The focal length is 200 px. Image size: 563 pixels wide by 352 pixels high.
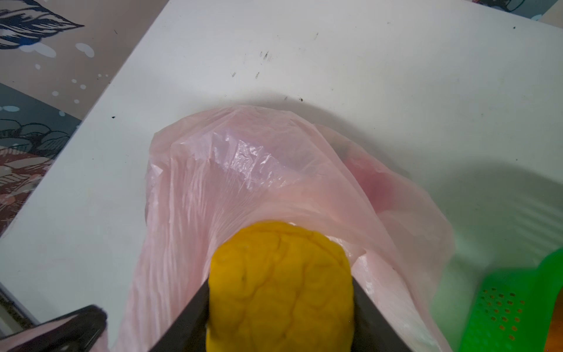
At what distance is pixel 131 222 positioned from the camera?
0.966 ft

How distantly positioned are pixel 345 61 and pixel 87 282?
493 millimetres

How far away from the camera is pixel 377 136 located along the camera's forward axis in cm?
28.3

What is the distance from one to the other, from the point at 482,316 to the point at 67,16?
68.6 centimetres

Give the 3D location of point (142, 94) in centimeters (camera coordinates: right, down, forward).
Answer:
(-24.0, -12.8, 34.3)

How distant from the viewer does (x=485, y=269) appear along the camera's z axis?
0.23 meters

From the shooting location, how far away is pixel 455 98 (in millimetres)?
284

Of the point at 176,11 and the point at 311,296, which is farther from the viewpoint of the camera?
the point at 176,11

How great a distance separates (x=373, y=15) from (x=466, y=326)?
42.3 cm

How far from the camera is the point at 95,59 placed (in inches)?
14.99

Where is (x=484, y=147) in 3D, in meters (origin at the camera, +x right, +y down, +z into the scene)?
(0.274, -0.032, 0.265)

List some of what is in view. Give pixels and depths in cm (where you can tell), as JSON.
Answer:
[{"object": "yellow round citrus", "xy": [280, 292], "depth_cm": 6.8}, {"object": "green perforated tray", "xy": [518, 304]}]

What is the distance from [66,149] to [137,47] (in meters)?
0.21

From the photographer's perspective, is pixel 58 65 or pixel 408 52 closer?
pixel 408 52

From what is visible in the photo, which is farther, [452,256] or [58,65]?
[58,65]

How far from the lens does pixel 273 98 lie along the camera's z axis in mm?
314

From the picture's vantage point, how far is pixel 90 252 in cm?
29.1

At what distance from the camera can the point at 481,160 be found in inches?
10.30
